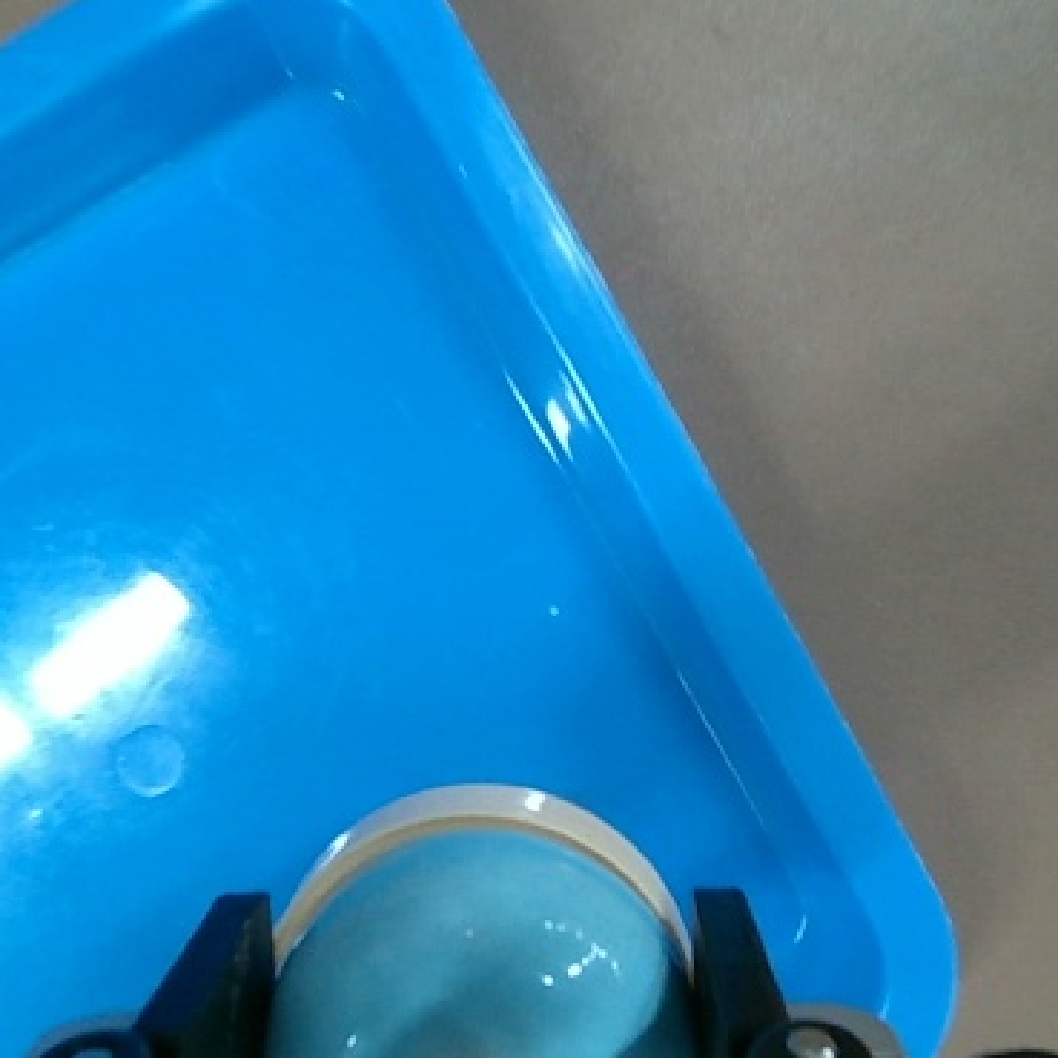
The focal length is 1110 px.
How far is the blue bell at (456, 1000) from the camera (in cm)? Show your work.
Real size: about 5.2 cm
Edge pixels: (273, 1000), (689, 1000)
Apparent size = 689 - 273 = 416 px
Distance from the camera = focal length * real size / apparent size = 1110 * 5.2 / 416 = 13.9 cm
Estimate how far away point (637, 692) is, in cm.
23.9
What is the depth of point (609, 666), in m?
0.239
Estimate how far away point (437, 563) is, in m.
0.238
